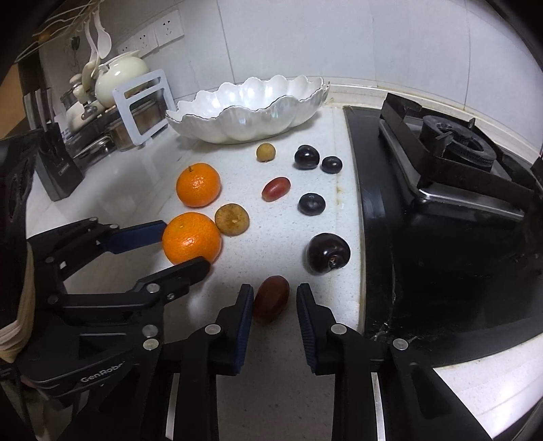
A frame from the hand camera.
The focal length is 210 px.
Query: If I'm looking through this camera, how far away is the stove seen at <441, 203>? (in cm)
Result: 15.8 cm.
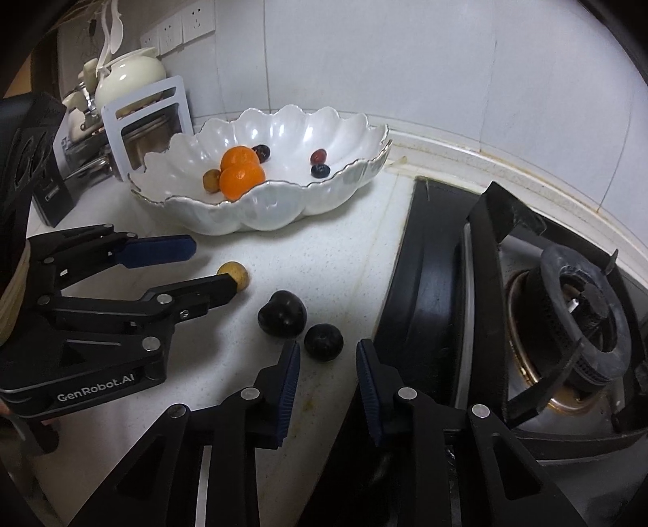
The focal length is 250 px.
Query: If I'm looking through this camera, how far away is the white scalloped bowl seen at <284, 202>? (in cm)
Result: 15.7 cm.
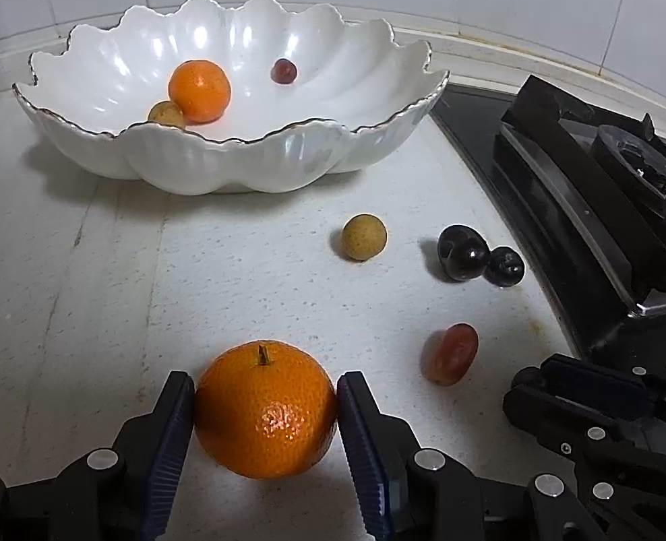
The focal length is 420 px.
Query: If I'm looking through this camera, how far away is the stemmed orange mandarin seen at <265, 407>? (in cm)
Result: 10.7 cm.
